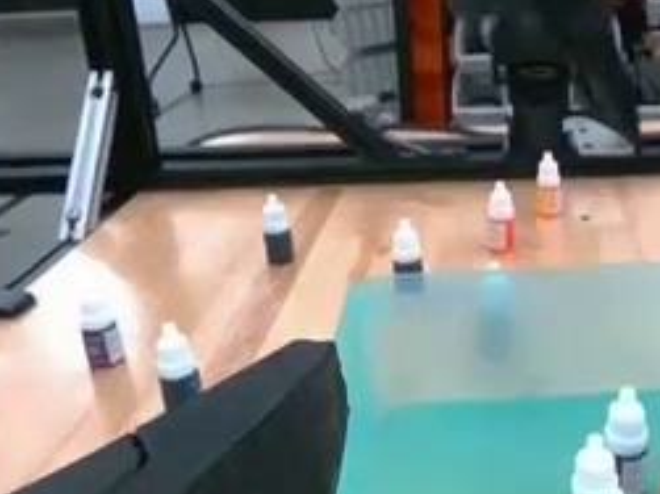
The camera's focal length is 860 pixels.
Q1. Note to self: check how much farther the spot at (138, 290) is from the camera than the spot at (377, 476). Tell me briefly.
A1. Measured from the camera, the spot at (138, 290) sits behind the spot at (377, 476) by 22.0 cm.

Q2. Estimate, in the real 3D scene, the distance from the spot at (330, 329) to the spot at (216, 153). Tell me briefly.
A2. The distance separating the spot at (330, 329) and the spot at (216, 153) is roughly 35.1 cm.

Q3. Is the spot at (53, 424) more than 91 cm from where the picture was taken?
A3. No.

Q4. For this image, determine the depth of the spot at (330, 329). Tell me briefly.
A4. The depth of the spot at (330, 329) is 51.4 cm.

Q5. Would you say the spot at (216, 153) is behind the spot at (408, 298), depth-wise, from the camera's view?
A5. Yes.

